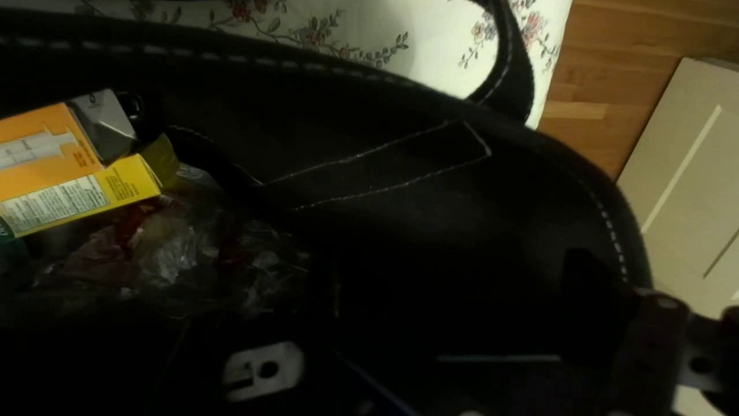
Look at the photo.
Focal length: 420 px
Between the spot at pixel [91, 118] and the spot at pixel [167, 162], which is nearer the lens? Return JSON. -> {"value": "spot at pixel [91, 118]"}
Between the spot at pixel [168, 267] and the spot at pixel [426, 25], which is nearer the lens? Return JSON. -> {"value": "spot at pixel [168, 267]"}
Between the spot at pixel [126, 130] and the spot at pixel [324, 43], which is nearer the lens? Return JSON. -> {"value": "spot at pixel [126, 130]"}
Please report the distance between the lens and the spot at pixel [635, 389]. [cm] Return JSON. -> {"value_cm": 7.5}
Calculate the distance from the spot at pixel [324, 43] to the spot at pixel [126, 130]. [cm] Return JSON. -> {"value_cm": 16.3}
